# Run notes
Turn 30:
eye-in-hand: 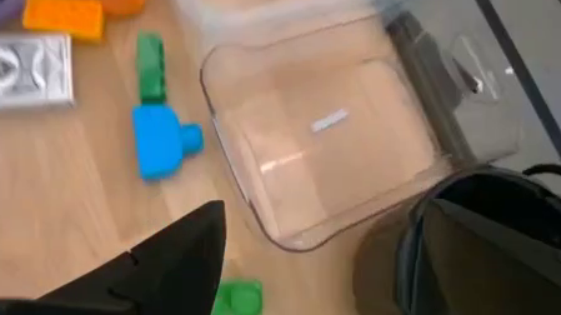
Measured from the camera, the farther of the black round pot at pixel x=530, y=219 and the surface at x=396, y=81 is the surface at x=396, y=81.
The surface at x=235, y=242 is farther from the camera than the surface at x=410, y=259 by 4.4 inches.
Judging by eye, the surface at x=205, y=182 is 15.1 inches from the camera.
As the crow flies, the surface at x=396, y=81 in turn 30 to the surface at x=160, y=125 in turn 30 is 10.6 inches.
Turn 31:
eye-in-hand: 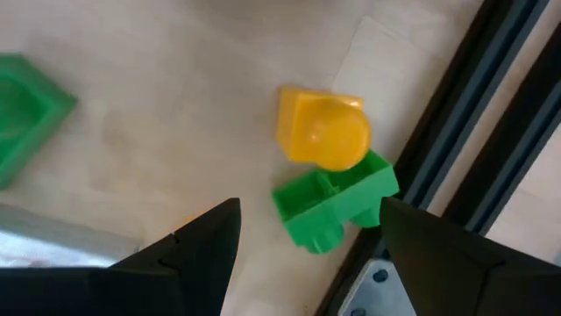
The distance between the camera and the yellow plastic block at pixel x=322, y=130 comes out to 4.6 inches.
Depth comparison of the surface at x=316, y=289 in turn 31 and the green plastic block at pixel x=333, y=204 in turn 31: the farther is the surface at x=316, y=289 in turn 31.
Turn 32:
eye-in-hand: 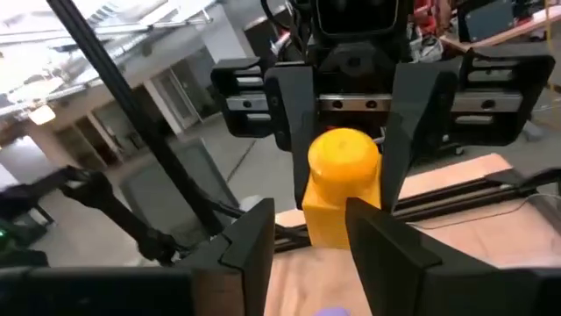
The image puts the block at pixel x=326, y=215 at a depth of 4.5 inches.
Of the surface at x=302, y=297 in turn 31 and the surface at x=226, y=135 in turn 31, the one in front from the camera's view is the surface at x=226, y=135 in turn 31.
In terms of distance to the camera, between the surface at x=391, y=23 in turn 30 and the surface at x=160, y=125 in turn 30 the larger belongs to the surface at x=391, y=23 in turn 30.
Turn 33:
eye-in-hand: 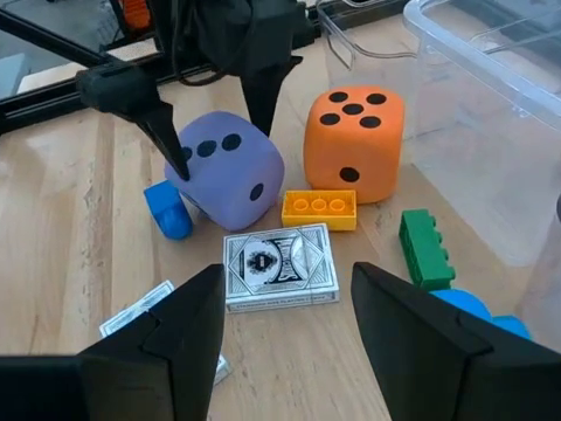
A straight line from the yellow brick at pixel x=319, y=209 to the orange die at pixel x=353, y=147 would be 2.4 inches long.
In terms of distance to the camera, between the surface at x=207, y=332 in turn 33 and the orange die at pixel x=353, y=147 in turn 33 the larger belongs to the orange die at pixel x=353, y=147 in turn 33.
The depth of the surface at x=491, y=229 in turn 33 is 12.8 inches.
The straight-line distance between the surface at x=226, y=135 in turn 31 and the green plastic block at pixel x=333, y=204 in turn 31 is 2.7 inches.
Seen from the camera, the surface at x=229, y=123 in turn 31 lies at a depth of 6.0 inches.
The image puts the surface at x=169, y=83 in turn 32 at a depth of 212.3 inches.
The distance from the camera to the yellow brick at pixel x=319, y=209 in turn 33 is 13.2 inches.
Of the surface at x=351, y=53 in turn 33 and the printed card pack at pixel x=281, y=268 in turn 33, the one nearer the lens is the printed card pack at pixel x=281, y=268 in turn 33.
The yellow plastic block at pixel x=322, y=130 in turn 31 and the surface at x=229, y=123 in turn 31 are 2.3 inches apart.
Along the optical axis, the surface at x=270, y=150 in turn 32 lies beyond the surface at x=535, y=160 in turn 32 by 84.6 inches.
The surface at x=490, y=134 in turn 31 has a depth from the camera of 7.2 inches.
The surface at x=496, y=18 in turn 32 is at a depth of 70.9 inches.
